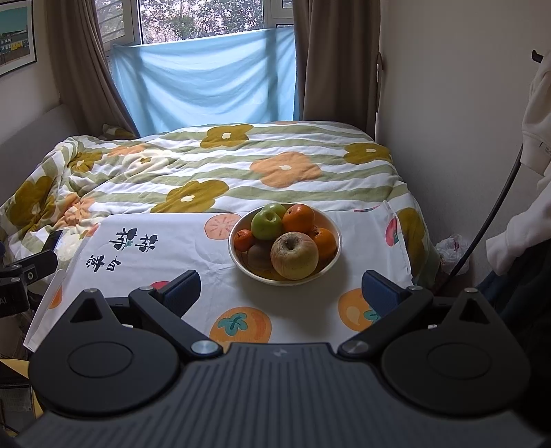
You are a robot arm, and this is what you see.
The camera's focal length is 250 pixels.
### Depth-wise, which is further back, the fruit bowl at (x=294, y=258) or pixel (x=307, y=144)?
Pixel (x=307, y=144)

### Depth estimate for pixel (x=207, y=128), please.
~140.8 cm

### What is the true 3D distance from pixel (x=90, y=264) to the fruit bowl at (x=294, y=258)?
~44.3 cm

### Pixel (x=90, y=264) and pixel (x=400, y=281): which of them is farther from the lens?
Pixel (x=90, y=264)

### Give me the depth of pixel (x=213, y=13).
~125.1 cm

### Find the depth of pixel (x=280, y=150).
~118.0 cm

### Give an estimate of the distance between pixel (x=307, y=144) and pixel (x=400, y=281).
~96.2 cm

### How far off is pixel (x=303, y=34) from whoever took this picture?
~126.0 cm

